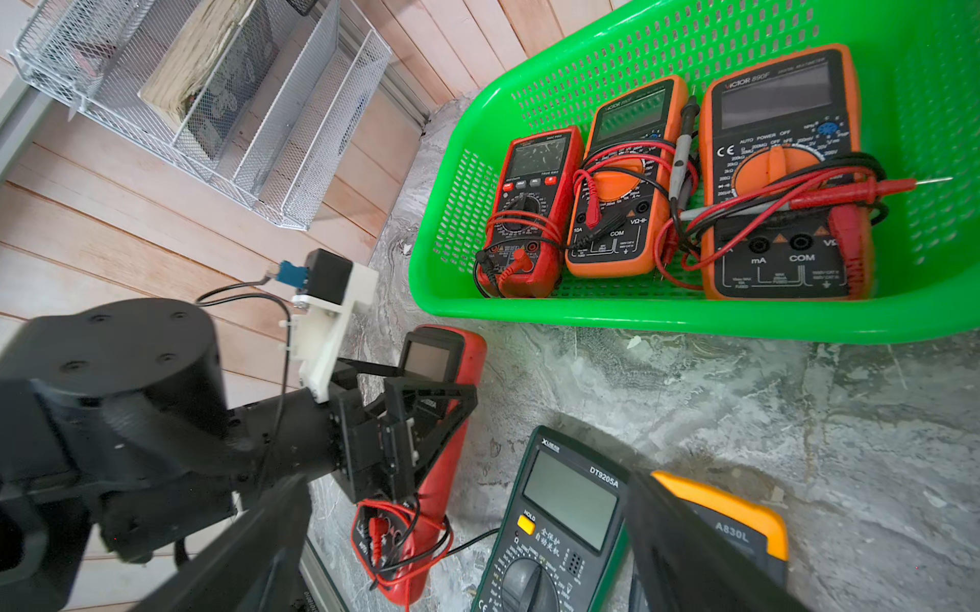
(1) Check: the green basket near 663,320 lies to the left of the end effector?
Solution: Nope
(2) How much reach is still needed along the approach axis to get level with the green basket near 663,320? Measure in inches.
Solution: 3.9
